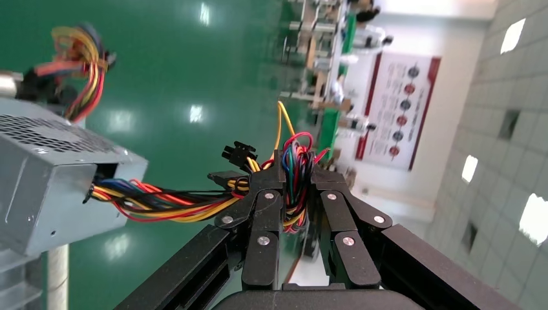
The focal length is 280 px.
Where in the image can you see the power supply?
(45,187)

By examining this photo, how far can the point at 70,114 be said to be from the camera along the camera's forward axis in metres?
0.37

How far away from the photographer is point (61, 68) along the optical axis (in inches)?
15.55

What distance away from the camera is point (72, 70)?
0.40m

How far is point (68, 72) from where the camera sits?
1.315 feet
